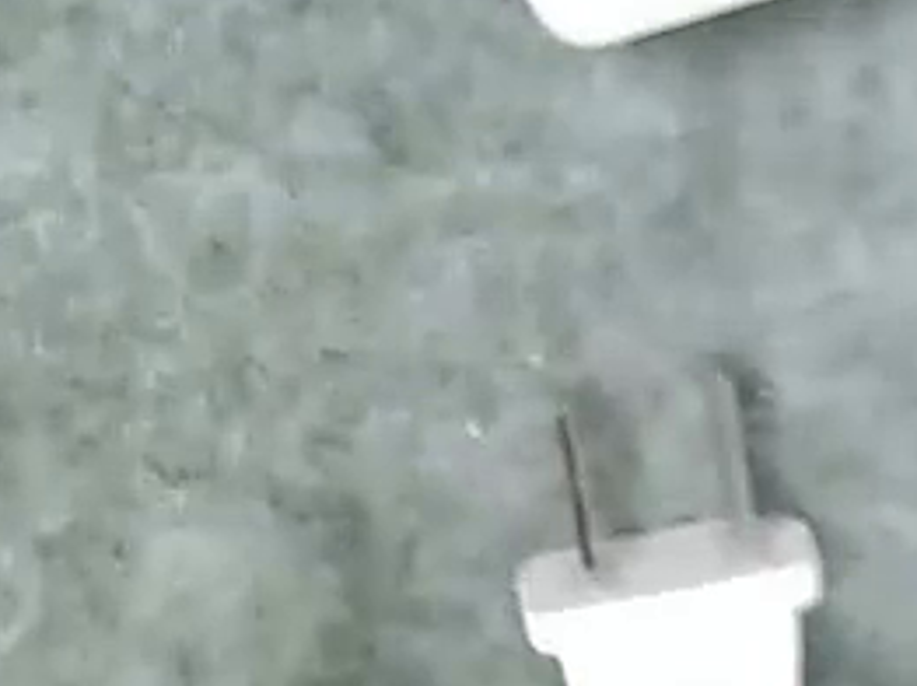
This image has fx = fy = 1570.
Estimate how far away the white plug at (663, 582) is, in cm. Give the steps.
Physical span ~ 2.3 cm
Edge pixels: (543, 550), (804, 620)
Apparent span = sqrt((804 - 543)**2 + (620 - 550)**2) = 270 px
Depth = focal length * physical span / apparent span = 1570 * 2.3 / 270 = 13.4 cm
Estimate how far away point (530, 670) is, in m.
0.14
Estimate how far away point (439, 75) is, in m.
0.12
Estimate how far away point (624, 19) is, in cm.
10.3
